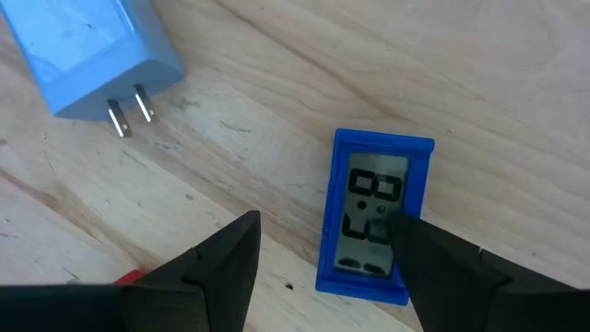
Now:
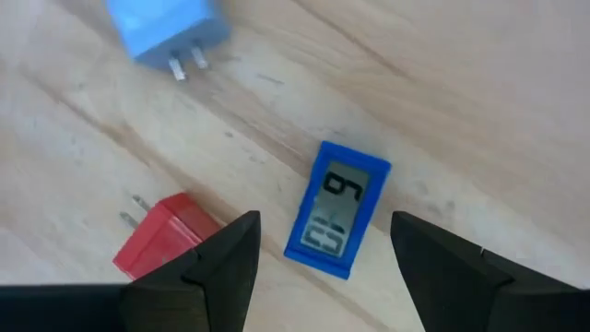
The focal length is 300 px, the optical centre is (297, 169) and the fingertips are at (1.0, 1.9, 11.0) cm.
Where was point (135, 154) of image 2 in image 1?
[76, 223]
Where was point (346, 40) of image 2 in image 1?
[328, 77]
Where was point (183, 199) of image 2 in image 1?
[138, 275]
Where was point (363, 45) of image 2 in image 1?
[350, 85]
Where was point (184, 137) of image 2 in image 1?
[135, 202]
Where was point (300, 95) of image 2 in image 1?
[273, 146]
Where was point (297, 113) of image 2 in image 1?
[271, 169]
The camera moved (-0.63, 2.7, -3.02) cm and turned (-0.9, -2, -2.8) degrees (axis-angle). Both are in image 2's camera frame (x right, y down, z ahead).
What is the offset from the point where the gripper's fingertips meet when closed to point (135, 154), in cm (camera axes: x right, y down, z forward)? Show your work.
Match in image 1: (76, 223)
Lens distortion: small
Corrected for the turn = (76, 223) rotated by (0.9, 2, 2.8) degrees = (90, 207)
Disparity in y = 207 - 154 = 53 px
Pixels from centre = 207 - 169 = 38 px
Depth = (focal length * move down - pixels from centre * move ahead) / disparity = (300 * 2.7 - 38 * (-3.02)) / 53 = (810 - (-114.76)) / 53 = 924.76 / 53 = 17.4 cm
Right of the camera = (x - centre x) * depth / focal length = (135 - 297) * 17.4 / 300 = -9.4 cm
Down from the camera = (y - centre y) * depth / focal length = (154 - 169) * 17.4 / 300 = -0.9 cm
Offset = (right, down, depth) - fingertips = (-9.4, -0.9, 17.4) - (1.0, 1.9, 11.0) = (-10.4, -2.8, 6.4) cm
Between the fingers? no
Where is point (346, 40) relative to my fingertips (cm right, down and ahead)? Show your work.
Match in image 1: (328, 77)
Lens distortion: small
Corrected for the turn = (328, 77) rotated by (0.9, 2, 2.8) degrees = (343, 73)
Disparity in y = 73 - 40 = 33 px
Pixels from centre = 73 - 169 = -96 px
Depth = (focal length * move down - pixels from centre * move ahead) / disparity = (300 * 2.7 - (-96) * (-3.02)) / 33 = (810 - 289.92) / 33 = 520.08 / 33 = 15.8 cm
Right of the camera = (x - centre x) * depth / focal length = (346 - 297) * 15.8 / 300 = 2.6 cm
Down from the camera = (y - centre y) * depth / focal length = (40 - 169) * 15.8 / 300 = -6.8 cm
Offset = (right, down, depth) - fingertips = (2.6, -6.8, 15.8) - (1.0, 1.9, 11.0) = (1.6, -8.7, 4.8) cm
Between the fingers? no
